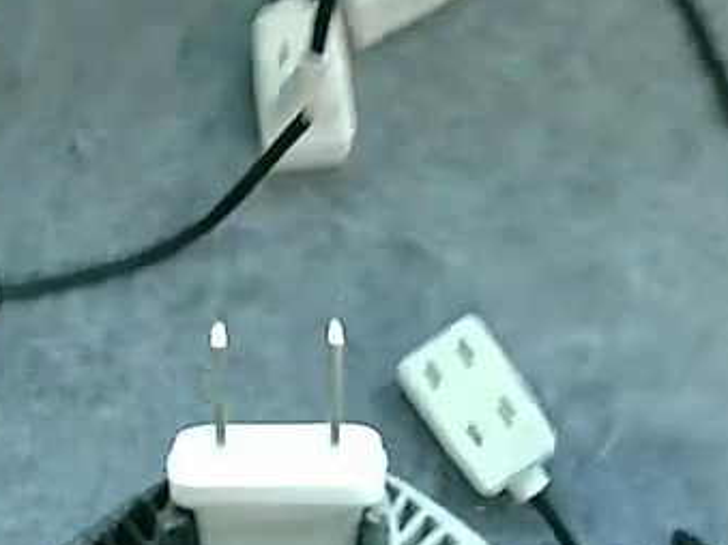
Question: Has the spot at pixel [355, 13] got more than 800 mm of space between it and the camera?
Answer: no

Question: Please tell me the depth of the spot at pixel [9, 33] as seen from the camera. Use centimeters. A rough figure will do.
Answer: 33 cm

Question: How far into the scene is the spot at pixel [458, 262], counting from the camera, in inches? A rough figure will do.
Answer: 13 in

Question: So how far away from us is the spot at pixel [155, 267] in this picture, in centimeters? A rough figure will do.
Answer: 32 cm

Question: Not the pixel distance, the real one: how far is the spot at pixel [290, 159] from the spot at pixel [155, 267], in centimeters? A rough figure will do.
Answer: 6 cm

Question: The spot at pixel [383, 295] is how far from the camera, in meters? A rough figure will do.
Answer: 0.32 m

